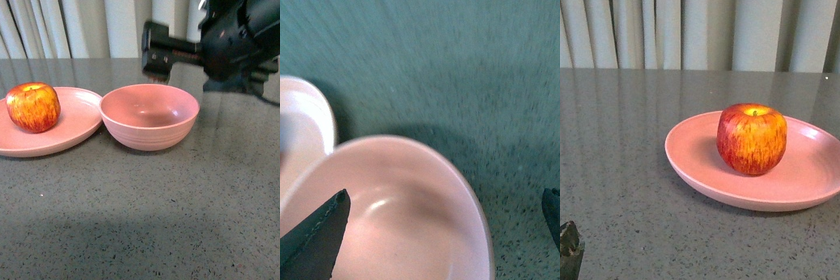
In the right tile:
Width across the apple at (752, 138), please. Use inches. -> 2.7
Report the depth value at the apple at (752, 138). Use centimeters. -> 29.9
